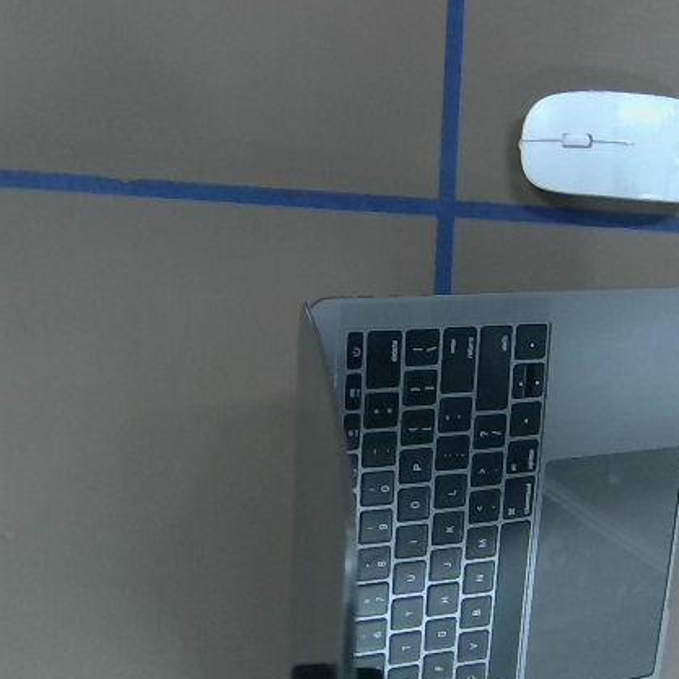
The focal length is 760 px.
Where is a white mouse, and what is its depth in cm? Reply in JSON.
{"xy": [604, 144], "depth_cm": 41.4}
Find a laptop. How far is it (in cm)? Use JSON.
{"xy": [497, 443], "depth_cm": 34.5}
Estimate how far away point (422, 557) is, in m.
0.338
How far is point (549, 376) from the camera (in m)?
0.351
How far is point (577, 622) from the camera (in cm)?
37.1
